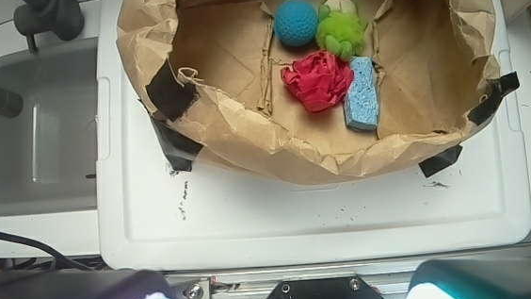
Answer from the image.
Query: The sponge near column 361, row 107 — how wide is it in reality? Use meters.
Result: 0.027 m
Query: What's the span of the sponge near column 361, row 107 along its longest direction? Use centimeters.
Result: 6.7 cm
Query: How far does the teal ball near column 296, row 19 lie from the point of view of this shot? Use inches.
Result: 10.6 in
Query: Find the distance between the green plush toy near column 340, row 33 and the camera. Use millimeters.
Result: 265 mm
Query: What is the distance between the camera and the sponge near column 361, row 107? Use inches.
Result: 10.8 in
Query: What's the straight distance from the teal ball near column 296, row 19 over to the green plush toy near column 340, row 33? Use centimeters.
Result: 4.1 cm
